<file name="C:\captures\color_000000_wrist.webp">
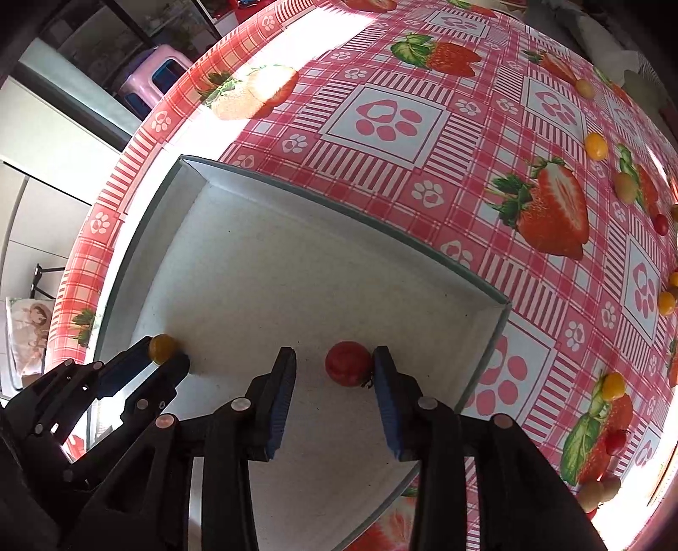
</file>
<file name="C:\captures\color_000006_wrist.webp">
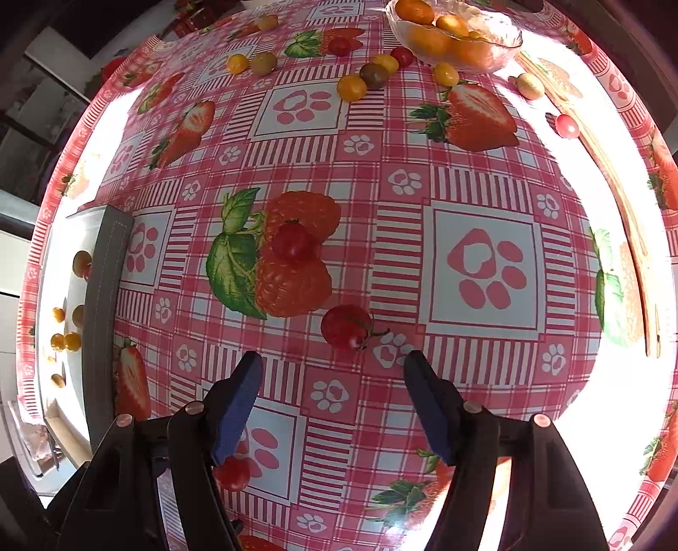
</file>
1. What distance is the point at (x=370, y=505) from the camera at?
112 millimeters
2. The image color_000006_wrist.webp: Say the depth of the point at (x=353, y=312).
120 millimeters
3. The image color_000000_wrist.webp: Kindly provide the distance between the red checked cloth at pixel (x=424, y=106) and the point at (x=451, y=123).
24 millimeters
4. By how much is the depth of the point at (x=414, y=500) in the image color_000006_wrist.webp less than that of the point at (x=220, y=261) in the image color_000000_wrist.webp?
47 millimeters
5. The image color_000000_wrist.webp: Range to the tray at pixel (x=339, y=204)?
113 millimeters
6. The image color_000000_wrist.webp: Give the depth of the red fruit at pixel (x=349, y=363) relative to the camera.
116 millimeters
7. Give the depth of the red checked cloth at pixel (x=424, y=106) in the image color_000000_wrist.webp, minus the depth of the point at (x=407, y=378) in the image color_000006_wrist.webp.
45 millimeters
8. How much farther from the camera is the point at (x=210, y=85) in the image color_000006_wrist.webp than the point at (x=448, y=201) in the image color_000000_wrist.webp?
64 millimeters
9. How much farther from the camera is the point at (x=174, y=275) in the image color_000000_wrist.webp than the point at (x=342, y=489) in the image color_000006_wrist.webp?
45 millimeters
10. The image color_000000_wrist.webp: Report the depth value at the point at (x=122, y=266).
136 millimeters
